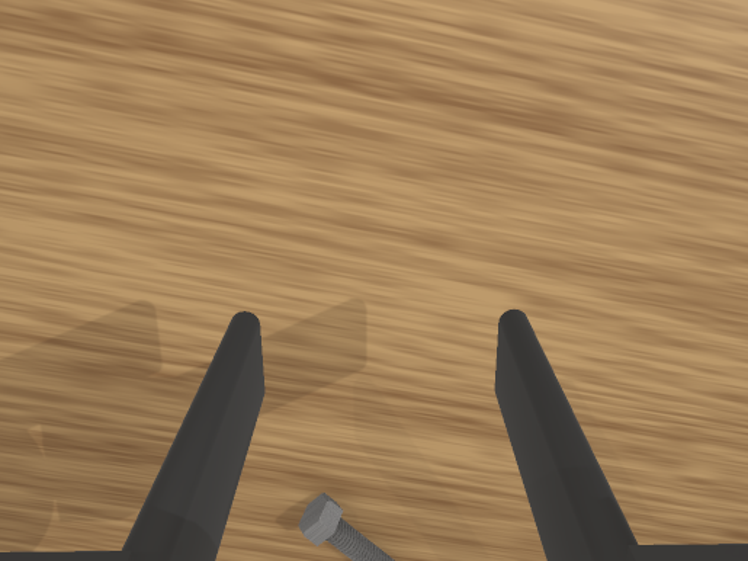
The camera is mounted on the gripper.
TCP-closest the bolt or the spot at (299,295): spot at (299,295)
the spot at (452,548) observed depth (inches): 8.1
finger alignment to the spot at (452,548) (inches; use signs: + is left and up): [-0.9, -3.9]
